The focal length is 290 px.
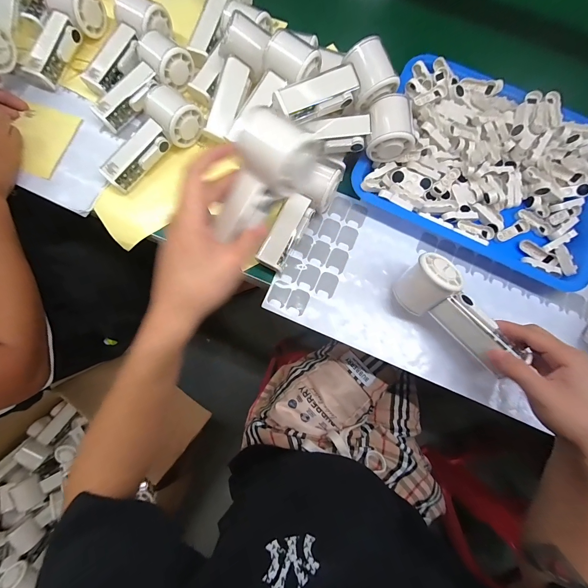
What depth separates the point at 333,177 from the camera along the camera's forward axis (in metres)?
0.364

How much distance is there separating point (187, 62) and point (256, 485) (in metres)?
0.608

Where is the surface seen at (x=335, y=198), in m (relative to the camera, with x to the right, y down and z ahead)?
(0.059, -0.136, 0.416)

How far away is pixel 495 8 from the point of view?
2.068ft

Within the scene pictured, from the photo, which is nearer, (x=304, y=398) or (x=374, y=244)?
(x=374, y=244)

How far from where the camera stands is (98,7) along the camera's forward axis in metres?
0.426

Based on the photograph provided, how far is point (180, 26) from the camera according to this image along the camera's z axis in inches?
19.27

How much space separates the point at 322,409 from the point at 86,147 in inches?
20.68

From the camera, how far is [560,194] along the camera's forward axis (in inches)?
16.05

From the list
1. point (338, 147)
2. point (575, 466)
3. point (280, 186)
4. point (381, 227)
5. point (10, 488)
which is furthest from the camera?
point (10, 488)

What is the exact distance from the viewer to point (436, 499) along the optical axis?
476 mm

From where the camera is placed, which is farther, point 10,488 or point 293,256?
point 10,488

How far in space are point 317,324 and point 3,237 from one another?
0.410 m

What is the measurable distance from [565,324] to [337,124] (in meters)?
0.402

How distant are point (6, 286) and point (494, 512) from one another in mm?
1237

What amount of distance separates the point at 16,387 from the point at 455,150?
626 millimetres

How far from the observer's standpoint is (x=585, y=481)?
280 millimetres

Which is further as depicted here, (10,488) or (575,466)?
(10,488)

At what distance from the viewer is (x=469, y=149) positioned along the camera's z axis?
40.8 centimetres

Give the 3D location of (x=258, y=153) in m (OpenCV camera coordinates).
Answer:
(-0.029, -0.114, 0.238)

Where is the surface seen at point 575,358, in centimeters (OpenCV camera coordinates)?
(27.0, 6.2, 28.5)

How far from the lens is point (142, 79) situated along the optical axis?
0.403 meters

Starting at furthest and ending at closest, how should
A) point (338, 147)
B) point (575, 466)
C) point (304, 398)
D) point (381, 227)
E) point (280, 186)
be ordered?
point (304, 398) > point (381, 227) > point (338, 147) > point (575, 466) > point (280, 186)
